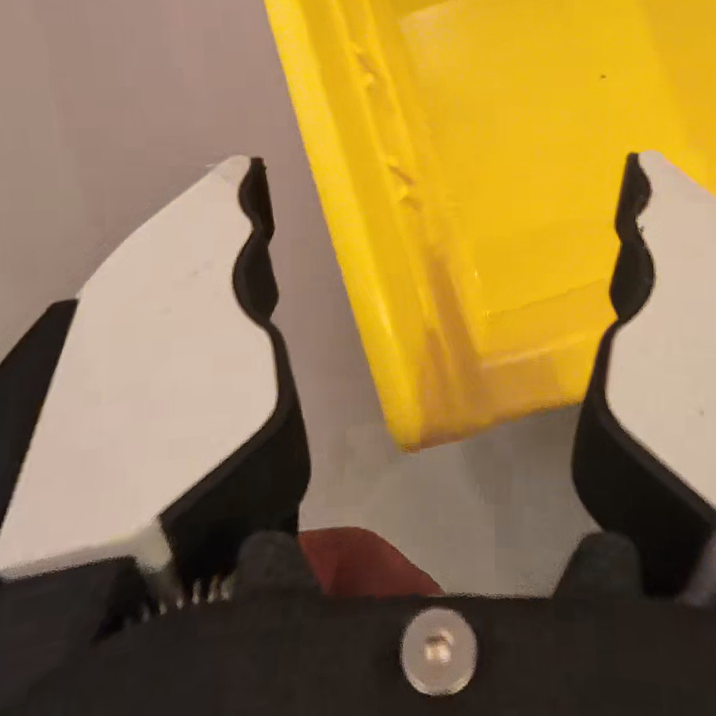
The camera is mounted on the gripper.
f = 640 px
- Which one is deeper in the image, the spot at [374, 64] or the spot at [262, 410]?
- The spot at [374, 64]
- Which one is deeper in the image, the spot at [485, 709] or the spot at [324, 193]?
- The spot at [324, 193]
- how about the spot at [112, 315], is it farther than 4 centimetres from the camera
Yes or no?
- Yes
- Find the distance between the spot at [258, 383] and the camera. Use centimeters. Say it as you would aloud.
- Eight centimetres
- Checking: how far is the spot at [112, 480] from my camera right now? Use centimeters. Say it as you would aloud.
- Seven centimetres
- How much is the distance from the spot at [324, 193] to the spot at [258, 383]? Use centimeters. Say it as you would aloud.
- Three centimetres
